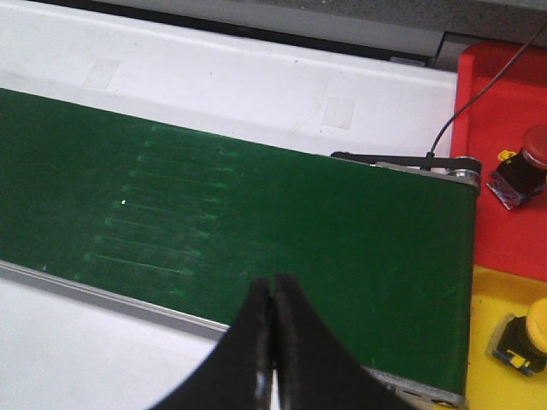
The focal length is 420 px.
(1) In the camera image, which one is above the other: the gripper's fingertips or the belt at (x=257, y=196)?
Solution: The belt at (x=257, y=196)
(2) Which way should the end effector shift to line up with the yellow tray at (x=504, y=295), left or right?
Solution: Right
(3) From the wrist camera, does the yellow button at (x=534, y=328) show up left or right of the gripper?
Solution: Right
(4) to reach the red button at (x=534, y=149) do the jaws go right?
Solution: Yes
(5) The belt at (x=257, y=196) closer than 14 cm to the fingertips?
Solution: No
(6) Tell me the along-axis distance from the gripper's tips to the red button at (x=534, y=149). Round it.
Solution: 0.22 m
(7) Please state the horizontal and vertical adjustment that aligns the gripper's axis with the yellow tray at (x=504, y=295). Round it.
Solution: Right by 0.18 m, down by 0.12 m
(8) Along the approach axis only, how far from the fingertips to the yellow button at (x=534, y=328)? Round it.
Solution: 0.12 m
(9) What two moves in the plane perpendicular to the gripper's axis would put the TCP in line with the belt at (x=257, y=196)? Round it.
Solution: Left by 0.01 m, down by 0.04 m
